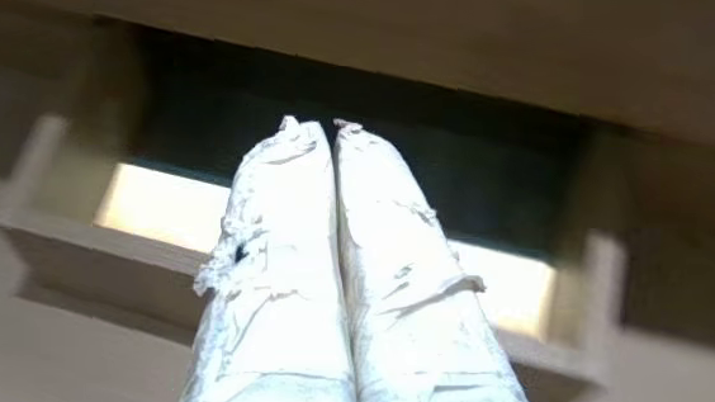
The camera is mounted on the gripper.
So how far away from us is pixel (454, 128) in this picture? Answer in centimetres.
about 74.4 centimetres

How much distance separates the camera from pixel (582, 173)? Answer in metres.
about 0.630 metres

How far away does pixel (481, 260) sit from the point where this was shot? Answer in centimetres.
about 68.4 centimetres

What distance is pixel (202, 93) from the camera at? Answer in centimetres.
about 75.2 centimetres

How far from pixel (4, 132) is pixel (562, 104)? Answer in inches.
about 17.8 inches

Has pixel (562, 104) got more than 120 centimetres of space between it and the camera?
no

